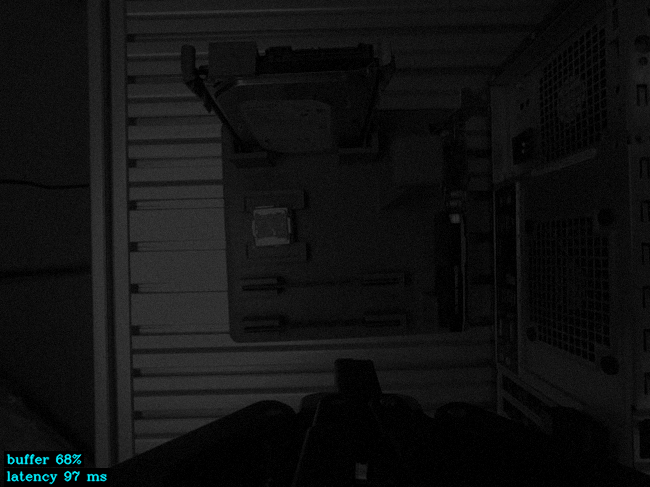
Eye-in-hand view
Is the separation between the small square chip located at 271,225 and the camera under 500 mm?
Yes
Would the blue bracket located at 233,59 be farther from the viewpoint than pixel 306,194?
No
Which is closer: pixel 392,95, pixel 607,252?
Pixel 607,252
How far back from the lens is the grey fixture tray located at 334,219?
About 366 mm
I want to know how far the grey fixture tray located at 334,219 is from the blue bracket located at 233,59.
About 178 mm
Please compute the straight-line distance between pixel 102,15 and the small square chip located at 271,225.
About 262 mm
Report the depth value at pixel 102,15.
About 378 mm
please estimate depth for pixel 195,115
About 376 mm
